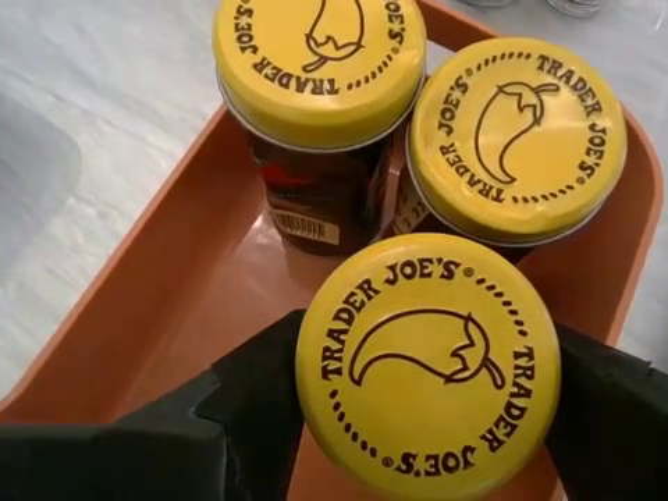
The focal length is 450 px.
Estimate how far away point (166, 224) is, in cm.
15.1
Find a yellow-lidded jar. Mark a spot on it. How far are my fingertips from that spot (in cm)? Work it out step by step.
Where the fingertips would meet: at (418, 329), depth ~ 10.9 cm
Yellow-lidded jar: at (426, 365), depth ~ 7.7 cm
Ahead = object depth - fingertip depth = 7.7 - 10.9 = -3.2 cm
Right of the fingertips ~ -0.2 cm
Down from the fingertips ~ 0.1 cm
Distance = sqrt(ahead**2 + right**2 + down**2) = sqrt((-3.2)**2 + (-0.2)**2 + 0.1**2) = 3.2 cm
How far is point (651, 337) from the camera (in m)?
0.201
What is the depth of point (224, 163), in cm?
16.9
